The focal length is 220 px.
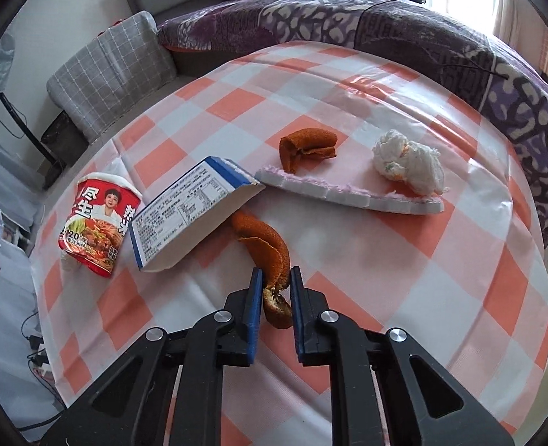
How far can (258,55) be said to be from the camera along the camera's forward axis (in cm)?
30.3

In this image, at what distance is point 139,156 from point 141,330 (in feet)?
0.653

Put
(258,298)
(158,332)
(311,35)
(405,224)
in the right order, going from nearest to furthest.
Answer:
(158,332) → (258,298) → (405,224) → (311,35)

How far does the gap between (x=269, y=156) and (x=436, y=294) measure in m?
0.170

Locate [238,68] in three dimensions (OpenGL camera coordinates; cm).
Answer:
(-5.7, 24.3, -28.7)

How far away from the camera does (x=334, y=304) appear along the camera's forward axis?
0.124 metres

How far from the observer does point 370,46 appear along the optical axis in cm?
28.7

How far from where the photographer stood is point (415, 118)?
174mm

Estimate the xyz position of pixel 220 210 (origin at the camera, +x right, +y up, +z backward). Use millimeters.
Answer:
(-34, 8, -138)

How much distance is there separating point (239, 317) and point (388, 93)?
0.261 meters

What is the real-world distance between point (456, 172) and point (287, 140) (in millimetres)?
153

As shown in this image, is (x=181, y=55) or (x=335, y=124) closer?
(x=335, y=124)

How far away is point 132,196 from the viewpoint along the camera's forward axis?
0.579 ft

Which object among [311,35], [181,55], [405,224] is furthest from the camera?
[181,55]

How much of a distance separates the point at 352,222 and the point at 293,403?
12.5cm

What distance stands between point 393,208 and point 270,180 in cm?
8.8

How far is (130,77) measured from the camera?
82.1 centimetres

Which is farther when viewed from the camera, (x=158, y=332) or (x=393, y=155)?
(x=393, y=155)

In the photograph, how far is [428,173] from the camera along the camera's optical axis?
0.119m

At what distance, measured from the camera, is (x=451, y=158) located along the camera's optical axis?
0.488 ft

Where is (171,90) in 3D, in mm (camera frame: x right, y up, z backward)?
(-543, 692, -928)

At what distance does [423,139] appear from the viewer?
0.163m

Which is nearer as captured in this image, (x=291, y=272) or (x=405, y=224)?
(x=291, y=272)
